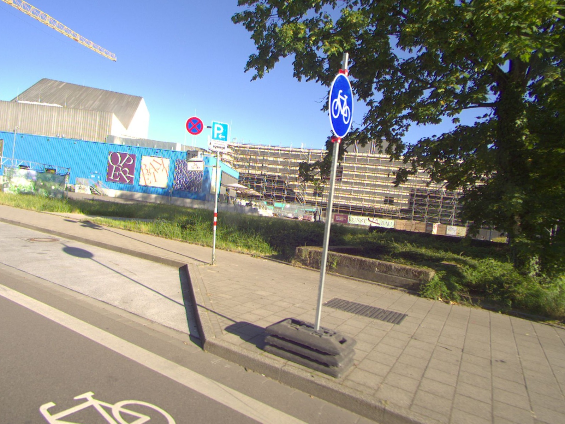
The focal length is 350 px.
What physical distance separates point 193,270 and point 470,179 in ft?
32.0

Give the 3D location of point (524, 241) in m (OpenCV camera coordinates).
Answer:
(4.78, 0.57, 7.01)

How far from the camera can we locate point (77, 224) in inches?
517

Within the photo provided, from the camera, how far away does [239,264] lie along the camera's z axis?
8.56 m

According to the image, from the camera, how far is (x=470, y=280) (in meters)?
8.28

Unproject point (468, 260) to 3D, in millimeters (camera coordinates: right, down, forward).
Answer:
(5538, 1407, 10529)

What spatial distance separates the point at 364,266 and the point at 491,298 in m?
2.58

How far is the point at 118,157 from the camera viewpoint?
172 ft

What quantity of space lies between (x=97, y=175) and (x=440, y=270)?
55584 millimetres

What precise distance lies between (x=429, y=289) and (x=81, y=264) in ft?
24.1

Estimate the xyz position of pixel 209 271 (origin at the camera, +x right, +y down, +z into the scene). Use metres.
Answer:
(-1.61, 1.25, 7.56)

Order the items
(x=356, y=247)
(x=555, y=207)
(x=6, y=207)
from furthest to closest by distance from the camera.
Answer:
(x=6, y=207)
(x=356, y=247)
(x=555, y=207)

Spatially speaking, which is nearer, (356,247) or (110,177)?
(356,247)

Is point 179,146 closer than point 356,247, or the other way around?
point 356,247

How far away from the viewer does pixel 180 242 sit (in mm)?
11502

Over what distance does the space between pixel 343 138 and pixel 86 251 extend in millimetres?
7912

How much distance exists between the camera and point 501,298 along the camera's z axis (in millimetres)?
7097

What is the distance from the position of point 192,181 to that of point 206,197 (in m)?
3.03

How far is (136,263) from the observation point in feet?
26.9

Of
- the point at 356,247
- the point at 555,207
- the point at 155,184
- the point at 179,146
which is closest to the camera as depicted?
the point at 555,207

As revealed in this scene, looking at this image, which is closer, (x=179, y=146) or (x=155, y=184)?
(x=155, y=184)

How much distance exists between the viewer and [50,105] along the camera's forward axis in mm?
77728

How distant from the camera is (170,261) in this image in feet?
27.6
